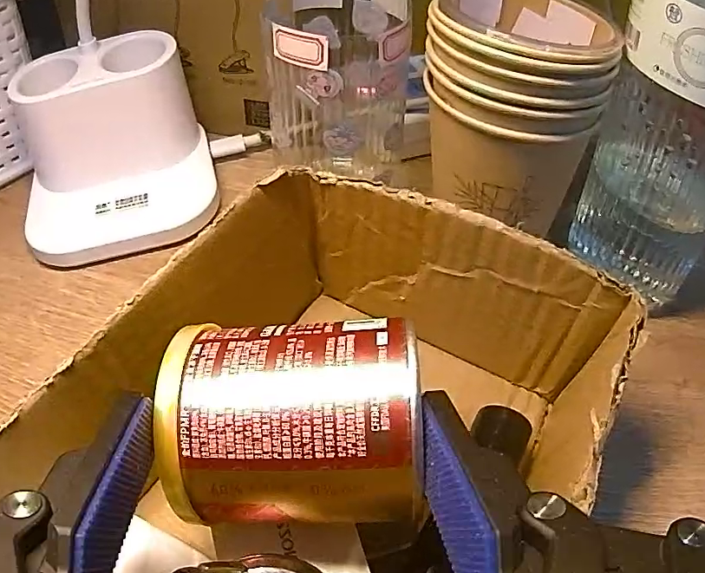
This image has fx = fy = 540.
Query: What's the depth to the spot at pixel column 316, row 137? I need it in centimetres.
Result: 20.7
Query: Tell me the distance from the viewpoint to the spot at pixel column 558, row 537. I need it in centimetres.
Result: 7.2
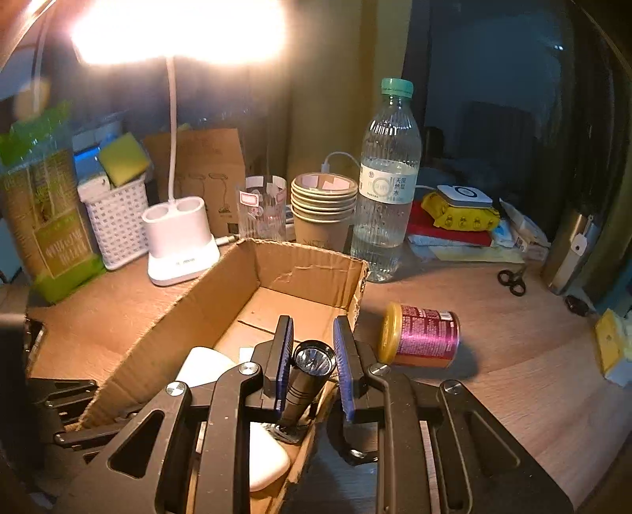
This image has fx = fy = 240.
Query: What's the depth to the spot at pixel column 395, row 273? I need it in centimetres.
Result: 31.4
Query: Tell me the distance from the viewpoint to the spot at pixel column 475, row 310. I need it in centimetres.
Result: 25.6
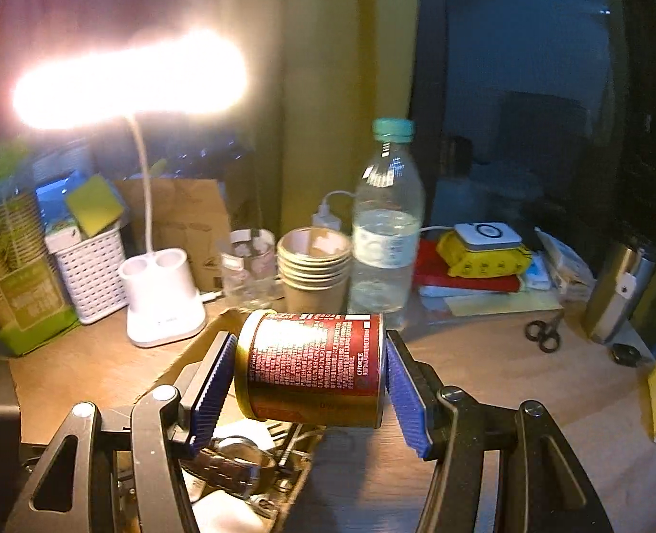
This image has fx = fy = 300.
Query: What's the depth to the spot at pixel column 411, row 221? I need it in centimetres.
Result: 24.7
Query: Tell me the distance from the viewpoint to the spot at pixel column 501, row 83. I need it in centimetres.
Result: 41.3
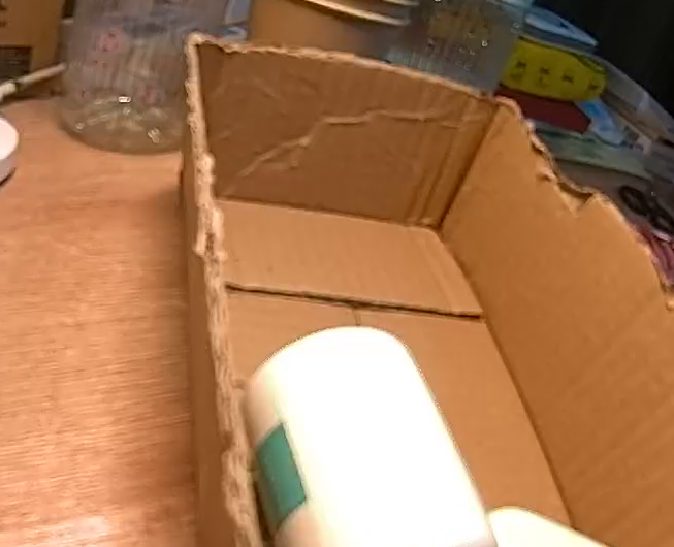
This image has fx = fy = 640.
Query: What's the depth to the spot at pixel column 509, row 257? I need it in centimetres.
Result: 22.6
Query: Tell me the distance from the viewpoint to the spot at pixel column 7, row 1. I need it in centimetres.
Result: 24.0
